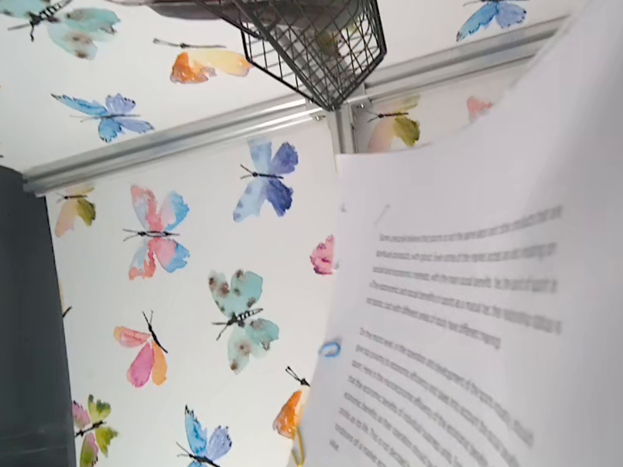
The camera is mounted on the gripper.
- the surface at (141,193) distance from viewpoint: 0.910 m
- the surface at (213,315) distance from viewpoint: 0.839 m
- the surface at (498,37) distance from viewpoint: 0.683 m
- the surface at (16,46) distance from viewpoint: 0.664 m
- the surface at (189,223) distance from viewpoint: 0.872 m
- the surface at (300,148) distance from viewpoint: 0.812 m
